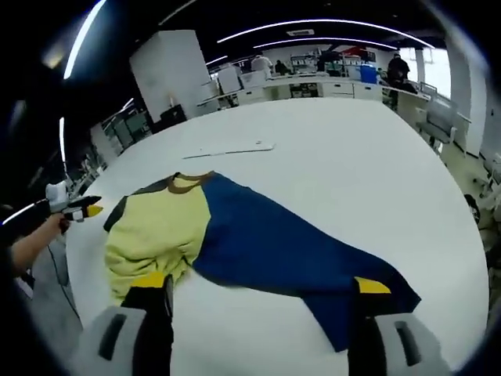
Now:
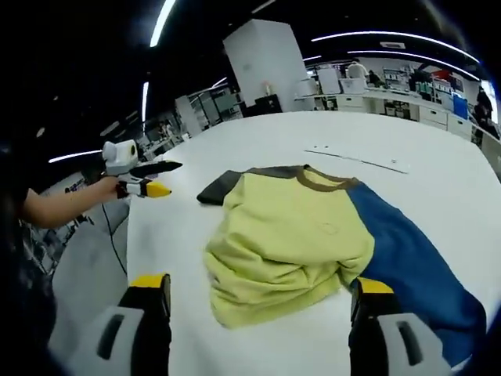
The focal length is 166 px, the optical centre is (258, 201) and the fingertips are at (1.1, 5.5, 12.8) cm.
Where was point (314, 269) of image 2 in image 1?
[162, 259]
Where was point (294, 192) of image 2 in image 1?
[161, 200]
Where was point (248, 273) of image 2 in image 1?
[120, 272]
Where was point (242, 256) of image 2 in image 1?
[115, 261]
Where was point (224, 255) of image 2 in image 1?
[109, 264]
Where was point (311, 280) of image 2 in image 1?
[161, 268]
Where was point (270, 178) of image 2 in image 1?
[147, 194]
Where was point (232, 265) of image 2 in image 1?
[113, 269]
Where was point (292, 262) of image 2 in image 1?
[146, 257]
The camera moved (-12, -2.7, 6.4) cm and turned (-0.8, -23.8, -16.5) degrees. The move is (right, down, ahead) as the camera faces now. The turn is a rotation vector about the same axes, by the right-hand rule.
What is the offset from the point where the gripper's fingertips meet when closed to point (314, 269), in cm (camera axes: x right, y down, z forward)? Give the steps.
Same point in image 1: (162, 259)
Lens distortion: too large to triangulate
Estimated depth ≈ 15.8 cm
Right of the camera ≈ 6.0 cm
Down from the camera ≈ 7.2 cm
From the fingertips = (right, down, depth) - fingertips = (6.0, 7.2, 15.8) - (1.1, 5.5, 12.8) = (4.9, 1.7, 3.0) cm
Between the fingers? no
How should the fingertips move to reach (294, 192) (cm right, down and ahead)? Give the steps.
Same point in image 1: (161, 200)
Lens distortion: too large to triangulate
Estimated depth ≈ 30.3 cm
Right of the camera ≈ 6.8 cm
Down from the camera ≈ -1.7 cm
From the fingertips = (right, down, depth) - fingertips = (6.8, -1.7, 30.3) - (1.1, 5.5, 12.8) = (5.7, -7.2, 17.5) cm
Between the fingers? no
